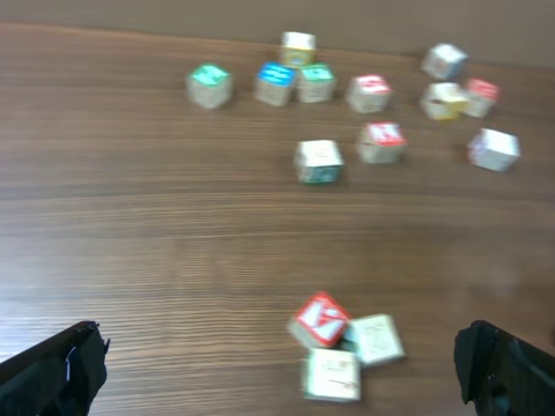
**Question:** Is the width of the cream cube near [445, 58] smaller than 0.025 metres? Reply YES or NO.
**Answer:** NO

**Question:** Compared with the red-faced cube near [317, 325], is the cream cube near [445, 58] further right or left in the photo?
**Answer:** Right

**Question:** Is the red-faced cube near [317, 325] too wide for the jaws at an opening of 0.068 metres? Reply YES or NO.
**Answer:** NO

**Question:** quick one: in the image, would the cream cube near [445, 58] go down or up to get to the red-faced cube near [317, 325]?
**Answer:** Down

